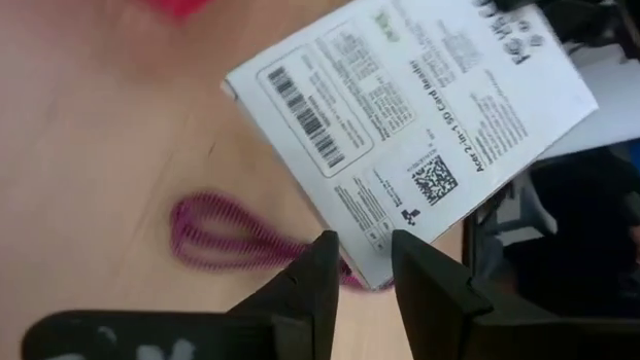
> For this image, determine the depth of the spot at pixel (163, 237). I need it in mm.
141 mm, roughly.
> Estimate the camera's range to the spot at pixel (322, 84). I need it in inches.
About 4.4 in.
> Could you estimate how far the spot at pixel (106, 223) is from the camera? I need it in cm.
Roughly 12.8 cm.
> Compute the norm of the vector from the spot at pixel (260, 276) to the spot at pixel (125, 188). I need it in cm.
Somewhere around 7.5 cm.
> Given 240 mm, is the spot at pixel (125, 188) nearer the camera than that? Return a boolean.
true
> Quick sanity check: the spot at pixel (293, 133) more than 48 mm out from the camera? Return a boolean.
true
